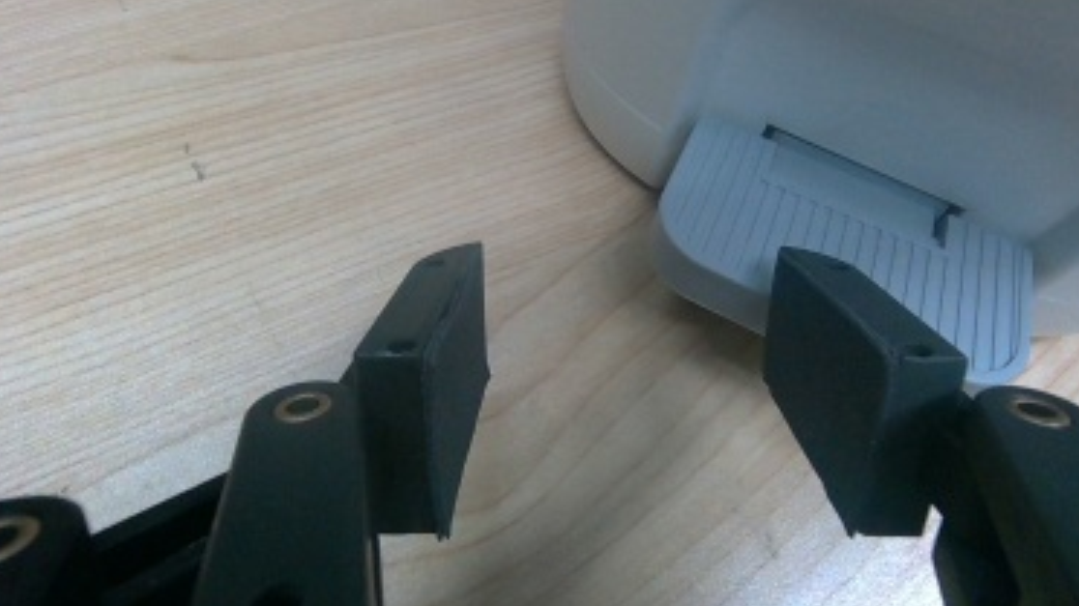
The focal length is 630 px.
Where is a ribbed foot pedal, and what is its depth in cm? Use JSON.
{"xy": [860, 236], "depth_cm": 11.6}
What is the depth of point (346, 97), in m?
0.157
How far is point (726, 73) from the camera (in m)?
0.119
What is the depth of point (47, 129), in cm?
14.0
